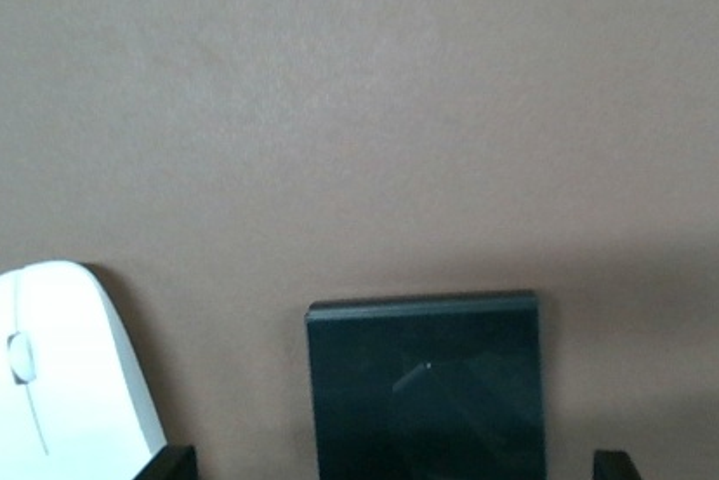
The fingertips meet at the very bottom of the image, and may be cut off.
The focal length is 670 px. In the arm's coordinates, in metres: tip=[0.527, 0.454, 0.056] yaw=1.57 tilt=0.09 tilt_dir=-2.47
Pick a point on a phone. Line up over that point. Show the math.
Phone: at (428, 428)
Spot straight below the gripper: (417, 408)
Offset right in the image ≈ 0.003 m
Offset up in the image ≈ -0.006 m
Image right, in the arm's axes = (cos(yaw), sin(yaw)) = (cos(1.57), sin(1.57)) = (0.001, 1.000)
Image up, in the arm's axes = (-sin(yaw), cos(yaw)) = (-1.000, 0.001)
Move = offset right × image right + offset up × image up = 0.003 × (0.001, 1.000) + (-0.006) × (-1.000, 0.001) = (0.006, 0.003) m
Target = tip + move = (0.527, 0.454) + (0.006, 0.003) = (0.533, 0.457) m
Distance to move = √(0.006² + 0.003²) = 0.007 m
Already lined up (within 0.02 m)? 0.007 < 0.02, so yes
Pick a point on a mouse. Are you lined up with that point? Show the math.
Mouse: at (51, 402)
Spot straight below the gripper: (417, 408)
Offset right in the image ≈ -0.109 m
Offset up in the image ≈ 0.005 m
Image right, in the arm's axes = (cos(yaw), sin(yaw)) = (cos(1.57), sin(1.57)) = (0.001, 1.000)
Image up, in the arm's axes = (-sin(yaw), cos(yaw)) = (-1.000, 0.001)
Move = offset right × image right + offset up × image up = -0.109 × (0.001, 1.000) + 0.005 × (-1.000, 0.001) = (-0.005, -0.109) m
Target = tip + move = (0.527, 0.454) + (-0.005, -0.109) = (0.522, 0.345) m
Distance to move = √((-0.005)² + (-0.109)²) = 0.109 m
Lined up (within 0.02 m)? 0.109 ≥ 0.02, so no
